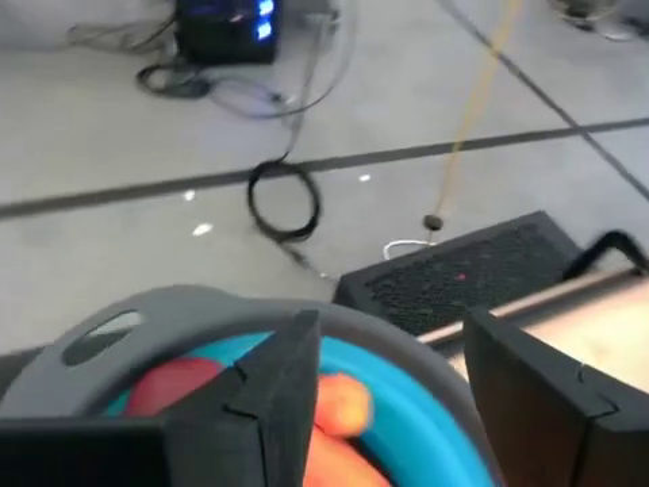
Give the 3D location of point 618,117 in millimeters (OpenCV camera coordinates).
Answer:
(1866, -803, 2659)

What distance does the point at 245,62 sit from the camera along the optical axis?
7.521ft

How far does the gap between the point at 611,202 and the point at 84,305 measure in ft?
7.564

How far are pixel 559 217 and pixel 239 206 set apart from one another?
1.421 metres

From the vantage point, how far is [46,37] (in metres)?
2.128

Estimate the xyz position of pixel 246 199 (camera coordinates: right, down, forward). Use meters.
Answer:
(-0.290, -0.164, 1.666)

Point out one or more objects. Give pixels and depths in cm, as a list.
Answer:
- bowl (377,391): 21.8 cm

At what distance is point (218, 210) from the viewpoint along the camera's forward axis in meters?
1.629

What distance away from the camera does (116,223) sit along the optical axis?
151.8 cm

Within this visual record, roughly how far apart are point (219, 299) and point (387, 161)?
6.094 feet

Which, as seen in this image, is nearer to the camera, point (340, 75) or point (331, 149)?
point (331, 149)

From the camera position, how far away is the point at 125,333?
0.618 feet

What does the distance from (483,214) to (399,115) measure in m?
0.722

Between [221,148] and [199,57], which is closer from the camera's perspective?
[221,148]

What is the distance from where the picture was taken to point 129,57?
214.9 cm

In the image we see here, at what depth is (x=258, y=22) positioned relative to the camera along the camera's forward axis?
217.6 cm

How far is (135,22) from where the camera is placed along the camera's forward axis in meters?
2.325

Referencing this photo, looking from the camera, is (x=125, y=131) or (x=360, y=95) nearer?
(x=125, y=131)
